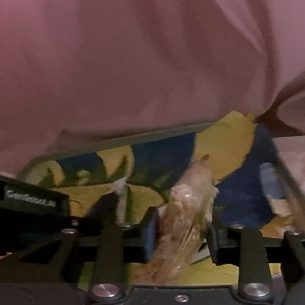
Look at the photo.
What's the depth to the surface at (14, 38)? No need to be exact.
approximately 47 centimetres
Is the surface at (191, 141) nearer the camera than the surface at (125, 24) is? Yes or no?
yes
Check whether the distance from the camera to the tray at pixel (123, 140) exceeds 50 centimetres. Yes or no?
no
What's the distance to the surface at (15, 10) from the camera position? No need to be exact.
approximately 43 centimetres
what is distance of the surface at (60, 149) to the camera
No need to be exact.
approximately 43 centimetres
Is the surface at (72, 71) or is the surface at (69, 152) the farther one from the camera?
the surface at (72, 71)
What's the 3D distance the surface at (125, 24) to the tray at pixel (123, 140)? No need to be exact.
approximately 21 centimetres
